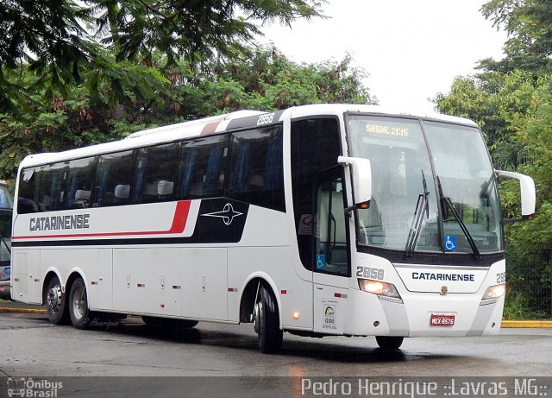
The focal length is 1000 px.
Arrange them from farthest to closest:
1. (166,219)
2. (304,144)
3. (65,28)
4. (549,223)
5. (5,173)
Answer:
(5,173) → (549,223) → (166,219) → (304,144) → (65,28)

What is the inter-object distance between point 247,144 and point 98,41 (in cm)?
405

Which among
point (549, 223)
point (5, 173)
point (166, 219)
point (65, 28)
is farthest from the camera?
point (5, 173)

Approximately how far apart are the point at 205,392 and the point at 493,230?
534 cm

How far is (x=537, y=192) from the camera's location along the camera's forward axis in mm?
22875

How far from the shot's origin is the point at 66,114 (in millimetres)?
29500

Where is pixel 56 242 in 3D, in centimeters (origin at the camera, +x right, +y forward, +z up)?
(-459, 2083, -90)

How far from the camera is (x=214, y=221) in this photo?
625 inches

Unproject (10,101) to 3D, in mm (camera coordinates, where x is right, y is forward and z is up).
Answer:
(-3389, 12734, 1245)

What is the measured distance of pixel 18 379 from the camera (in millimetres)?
11508

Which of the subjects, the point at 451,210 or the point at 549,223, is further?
the point at 549,223

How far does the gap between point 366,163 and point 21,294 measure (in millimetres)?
12327

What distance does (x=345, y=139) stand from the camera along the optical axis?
43.1ft

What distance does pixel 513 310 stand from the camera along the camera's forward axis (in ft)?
72.6

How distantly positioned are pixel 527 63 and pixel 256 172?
31115 mm

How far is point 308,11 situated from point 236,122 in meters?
5.19

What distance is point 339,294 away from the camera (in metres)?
13.0

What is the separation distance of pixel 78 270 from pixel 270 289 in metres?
6.76

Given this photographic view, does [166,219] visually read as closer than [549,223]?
Yes

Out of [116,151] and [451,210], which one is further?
[116,151]

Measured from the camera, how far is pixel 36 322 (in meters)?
21.8

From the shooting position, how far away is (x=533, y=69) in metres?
43.2

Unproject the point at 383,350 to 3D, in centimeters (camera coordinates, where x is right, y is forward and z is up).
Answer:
(160, 1485, -225)
